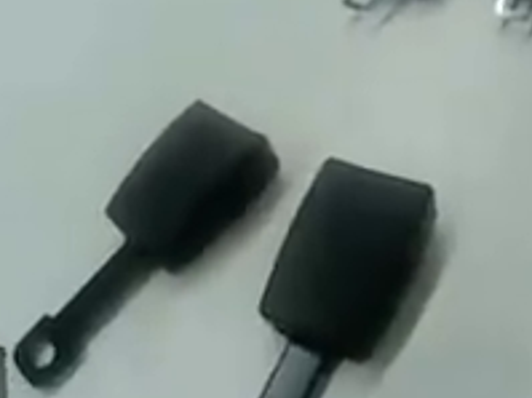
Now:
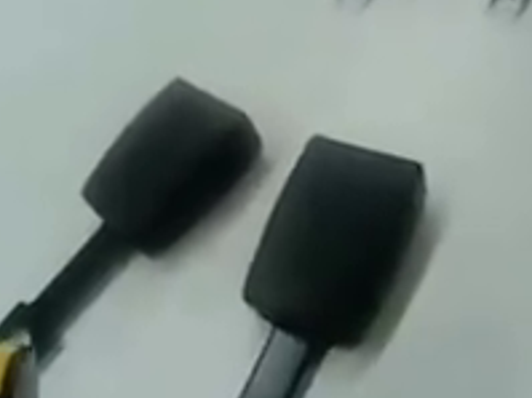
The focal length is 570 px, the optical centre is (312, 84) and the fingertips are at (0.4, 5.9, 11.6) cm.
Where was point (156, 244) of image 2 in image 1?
[177, 260]
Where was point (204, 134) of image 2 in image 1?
[223, 156]
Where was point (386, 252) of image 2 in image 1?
[396, 271]
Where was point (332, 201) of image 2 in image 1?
[345, 222]
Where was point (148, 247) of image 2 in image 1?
[169, 263]
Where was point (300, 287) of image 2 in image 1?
[314, 303]
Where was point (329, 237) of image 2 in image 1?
[342, 256]
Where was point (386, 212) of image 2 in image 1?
[397, 233]
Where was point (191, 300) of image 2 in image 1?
[209, 315]
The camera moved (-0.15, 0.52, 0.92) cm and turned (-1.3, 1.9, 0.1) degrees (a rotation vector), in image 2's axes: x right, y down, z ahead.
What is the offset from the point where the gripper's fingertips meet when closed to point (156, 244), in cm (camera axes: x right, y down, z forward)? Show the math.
In image 1: (177, 260)
Lens distortion: too large to triangulate
Depth: about 22.9 cm
Right of the camera: about -6.6 cm
Down from the camera: about 6.8 cm
From the fingertips = (right, down, depth) - fingertips = (-6.6, 6.8, 22.9) - (0.4, 5.9, 11.6) = (-7.0, 0.9, 11.3) cm
Between the fingers? no
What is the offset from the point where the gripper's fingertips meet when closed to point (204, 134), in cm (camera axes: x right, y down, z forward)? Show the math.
In image 1: (223, 156)
Lens distortion: small
Without the rotation = (223, 156) rotated by (1.3, -1.9, -0.1) degrees = (204, 143)
Parallax in y = 143 - 134 = 9 px, too small to triangulate
Depth: about 24.3 cm
Right of the camera = (x - centre x) * depth / focal length = (204 - 312) * 24.3 / 570 = -4.6 cm
Down from the camera = (y - centre y) * depth / focal length = (134 - 84) * 24.3 / 570 = 2.1 cm
From the fingertips = (right, down, depth) - fingertips = (-4.6, 2.1, 24.3) - (0.4, 5.9, 11.6) = (-5.0, -3.8, 12.7) cm
Between the fingers? no
